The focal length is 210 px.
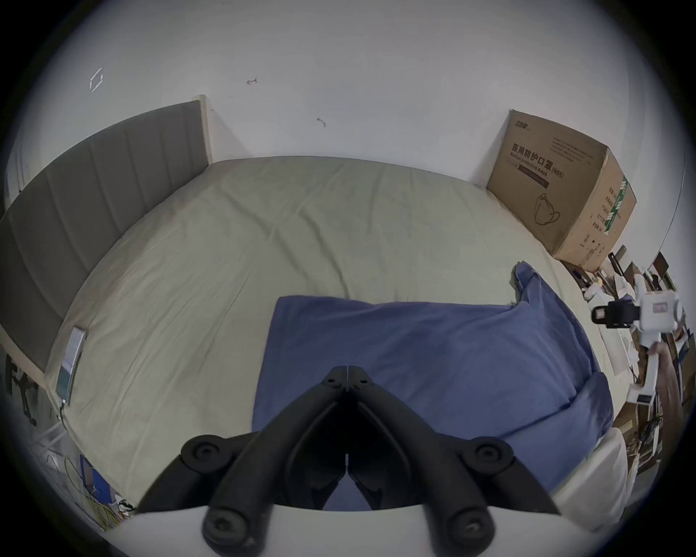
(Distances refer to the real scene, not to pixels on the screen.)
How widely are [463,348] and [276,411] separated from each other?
0.839ft

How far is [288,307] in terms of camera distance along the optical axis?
27.5cm

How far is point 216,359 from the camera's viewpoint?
0.210m

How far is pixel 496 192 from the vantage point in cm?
85.7

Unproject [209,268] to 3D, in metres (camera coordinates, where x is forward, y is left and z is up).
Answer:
(0.311, 0.245, 0.020)

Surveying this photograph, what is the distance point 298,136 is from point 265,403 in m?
1.022

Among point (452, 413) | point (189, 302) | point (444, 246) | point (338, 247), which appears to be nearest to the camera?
point (452, 413)

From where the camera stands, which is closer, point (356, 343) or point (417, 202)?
point (356, 343)

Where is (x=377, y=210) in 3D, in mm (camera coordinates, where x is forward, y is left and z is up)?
(495, -72, 172)

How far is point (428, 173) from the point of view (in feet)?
2.794

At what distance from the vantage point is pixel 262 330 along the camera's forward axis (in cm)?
24.8

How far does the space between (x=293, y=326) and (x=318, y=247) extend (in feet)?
0.540

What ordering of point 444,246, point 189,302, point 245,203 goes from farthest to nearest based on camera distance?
point 245,203
point 444,246
point 189,302

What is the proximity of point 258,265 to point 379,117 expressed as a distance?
86.5cm

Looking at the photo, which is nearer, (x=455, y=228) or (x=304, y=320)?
(x=304, y=320)

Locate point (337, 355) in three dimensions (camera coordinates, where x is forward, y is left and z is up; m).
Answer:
(0.235, 0.013, -0.091)

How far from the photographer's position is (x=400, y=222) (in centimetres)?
46.7

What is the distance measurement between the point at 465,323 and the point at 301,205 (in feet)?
1.431

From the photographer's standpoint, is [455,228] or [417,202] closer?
[455,228]

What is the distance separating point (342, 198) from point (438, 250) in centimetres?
28.6

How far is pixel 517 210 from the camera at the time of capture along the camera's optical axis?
2.332ft

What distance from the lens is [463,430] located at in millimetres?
174

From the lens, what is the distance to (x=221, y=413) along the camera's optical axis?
16.8 centimetres
